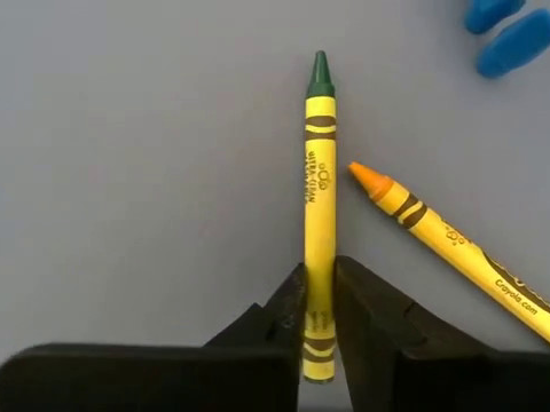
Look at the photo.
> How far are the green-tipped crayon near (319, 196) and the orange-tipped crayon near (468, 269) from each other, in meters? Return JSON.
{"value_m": 0.045}
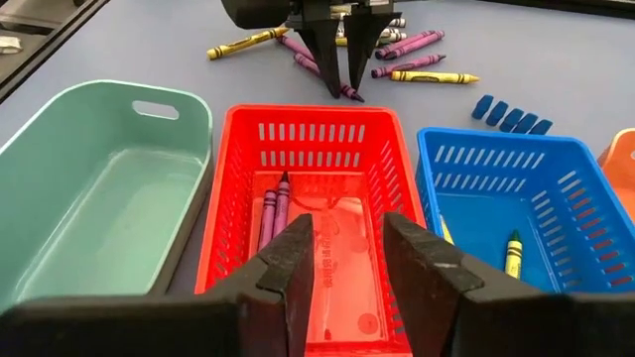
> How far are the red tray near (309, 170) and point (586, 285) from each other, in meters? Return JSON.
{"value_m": 0.191}
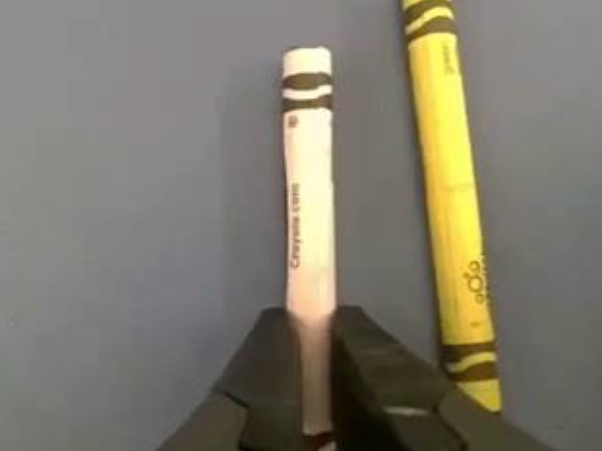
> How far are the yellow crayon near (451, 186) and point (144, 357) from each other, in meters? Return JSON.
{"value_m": 0.060}
